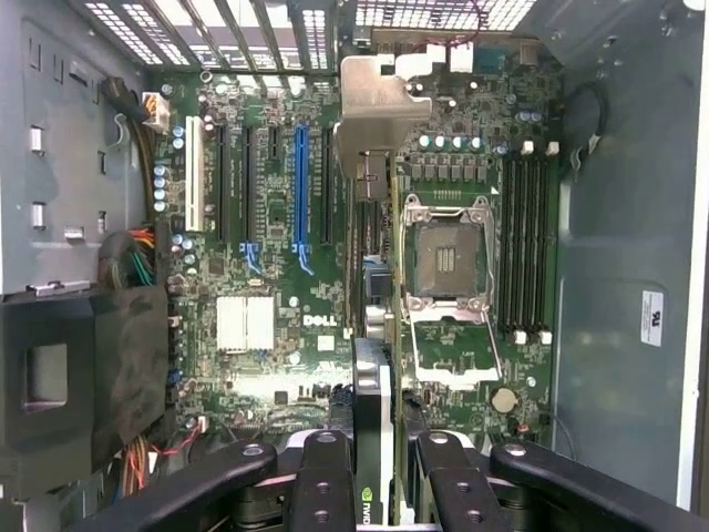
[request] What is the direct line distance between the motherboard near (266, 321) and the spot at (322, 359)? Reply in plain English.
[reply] I get 2.1 inches.
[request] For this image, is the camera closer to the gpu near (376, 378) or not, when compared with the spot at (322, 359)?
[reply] yes
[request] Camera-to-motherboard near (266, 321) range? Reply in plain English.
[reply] That's 13.4 inches.
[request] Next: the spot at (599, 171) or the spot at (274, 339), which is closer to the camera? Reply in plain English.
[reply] That's the spot at (599, 171).
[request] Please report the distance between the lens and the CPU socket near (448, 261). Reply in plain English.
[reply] Estimated at 13.7 inches.
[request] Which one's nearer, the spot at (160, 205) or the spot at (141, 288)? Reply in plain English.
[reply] The spot at (141, 288) is the nearer one.
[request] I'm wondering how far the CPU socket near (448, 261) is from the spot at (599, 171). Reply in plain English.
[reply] Around 4.8 inches, point to point.
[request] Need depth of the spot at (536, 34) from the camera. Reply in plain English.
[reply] 11.6 inches or so.
